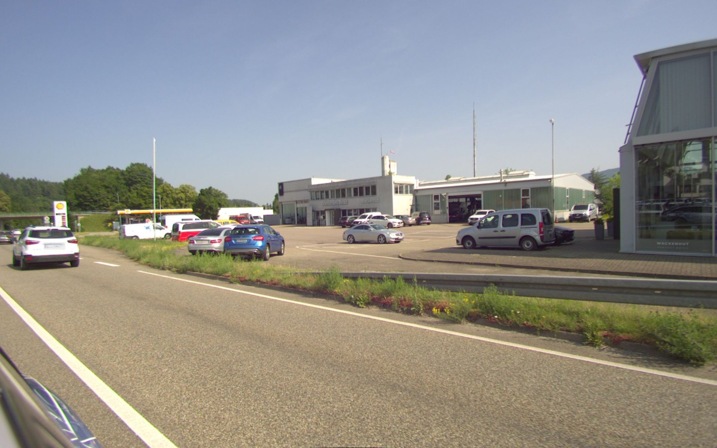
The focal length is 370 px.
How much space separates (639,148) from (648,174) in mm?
71758

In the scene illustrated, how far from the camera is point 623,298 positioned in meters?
4.73

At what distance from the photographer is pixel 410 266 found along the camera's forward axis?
44.5 feet

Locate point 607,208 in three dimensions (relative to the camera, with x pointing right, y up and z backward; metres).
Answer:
(48.51, 2.63, -71.18)

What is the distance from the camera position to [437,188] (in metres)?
55.5

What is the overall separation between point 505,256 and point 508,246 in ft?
7.18

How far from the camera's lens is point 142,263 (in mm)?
16783

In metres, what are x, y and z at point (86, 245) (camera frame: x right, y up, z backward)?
(-9.75, -0.81, -13.66)

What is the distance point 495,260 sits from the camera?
13374 mm

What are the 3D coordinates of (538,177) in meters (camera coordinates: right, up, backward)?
(25.14, 5.90, -50.56)

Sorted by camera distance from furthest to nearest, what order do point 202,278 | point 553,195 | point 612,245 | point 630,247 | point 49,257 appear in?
1. point 553,195
2. point 612,245
3. point 630,247
4. point 49,257
5. point 202,278

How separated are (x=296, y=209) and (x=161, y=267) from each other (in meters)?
58.4

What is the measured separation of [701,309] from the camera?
172 inches

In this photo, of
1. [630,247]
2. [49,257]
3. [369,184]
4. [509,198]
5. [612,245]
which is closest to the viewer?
[49,257]

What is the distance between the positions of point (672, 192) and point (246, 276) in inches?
758

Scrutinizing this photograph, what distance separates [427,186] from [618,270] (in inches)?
2046

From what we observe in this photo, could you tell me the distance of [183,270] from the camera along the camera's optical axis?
1215 centimetres

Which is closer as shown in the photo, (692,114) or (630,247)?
(692,114)

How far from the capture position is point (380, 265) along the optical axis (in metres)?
14.0

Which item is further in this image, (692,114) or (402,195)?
(402,195)

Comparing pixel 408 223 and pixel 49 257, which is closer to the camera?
pixel 49 257

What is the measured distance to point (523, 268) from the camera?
11.7 metres

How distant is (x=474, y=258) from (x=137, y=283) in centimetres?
1122
